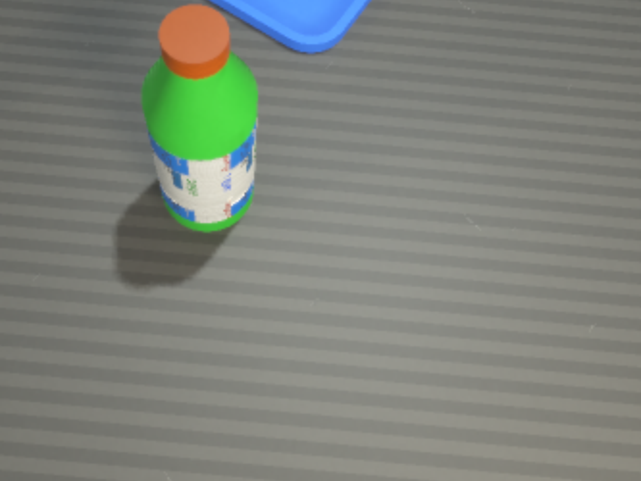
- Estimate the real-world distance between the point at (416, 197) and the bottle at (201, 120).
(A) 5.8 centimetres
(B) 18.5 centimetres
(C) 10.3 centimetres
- B
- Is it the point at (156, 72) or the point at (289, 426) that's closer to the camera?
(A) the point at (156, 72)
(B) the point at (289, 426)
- A
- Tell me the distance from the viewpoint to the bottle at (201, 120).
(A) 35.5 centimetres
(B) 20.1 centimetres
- A
